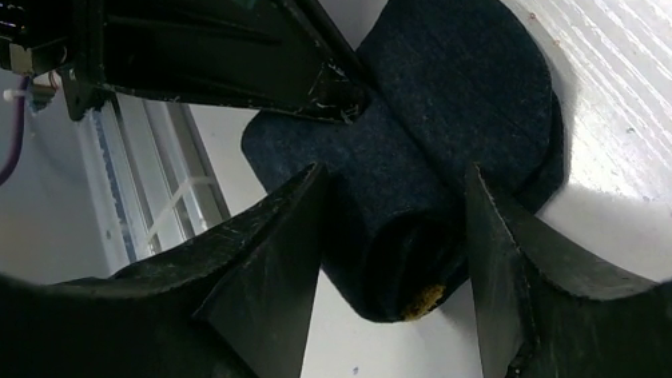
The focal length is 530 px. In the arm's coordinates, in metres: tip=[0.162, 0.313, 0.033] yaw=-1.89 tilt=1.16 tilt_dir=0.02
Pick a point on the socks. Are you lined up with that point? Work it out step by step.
Socks: at (464, 70)
Spot straight below the gripper: (399, 179)
Offset right in the image ≈ 0.013 m
Offset up in the image ≈ 0.033 m
Image right, in the arm's axes = (cos(yaw), sin(yaw)) = (cos(-1.89), sin(-1.89)) = (-0.314, -0.949)
Image up, in the arm's axes = (-sin(yaw), cos(yaw)) = (0.949, -0.314)
Move = offset right * image right + offset up * image up = 0.013 * (-0.314, -0.949) + 0.033 * (0.949, -0.314) = (0.027, -0.023) m
New position = tip + move = (0.162, 0.313) + (0.027, -0.023) = (0.189, 0.290) m
Length of the move = sqrt(0.027^2 + (-0.023)^2) = 0.035 m
Lined up (within 0.02 m)? 0.035 >= 0.02, so no
